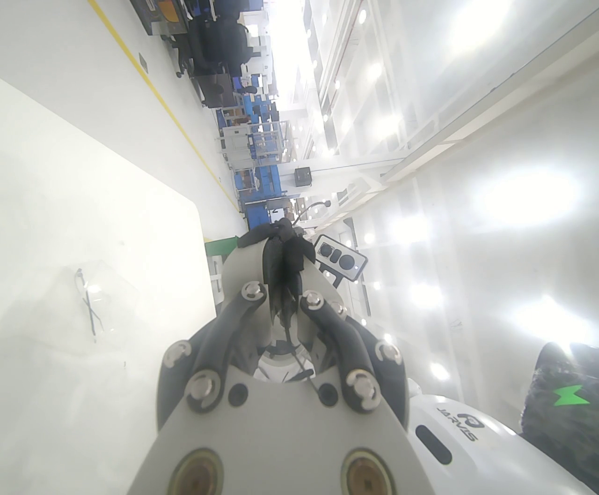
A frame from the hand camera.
How big is the depth gap between the spot at (105, 207) and the spot at (57, 233) (metres)? Just the number. Answer: 0.092
How far back from the lens is the spot at (57, 207) (metres)? Just the number. Answer: 0.281
How far do you reckon the spot at (105, 207) is from the spot at (57, 233) (metres)? Just the number. Answer: 0.106
Tell me how far into the scene the spot at (71, 125) sits, measured from the camera. Use metres. Just the number. Answer: 0.325
The spot at (247, 386) and the spot at (195, 146): how much farther off is the second one (metres)? Just the number. Answer: 2.940
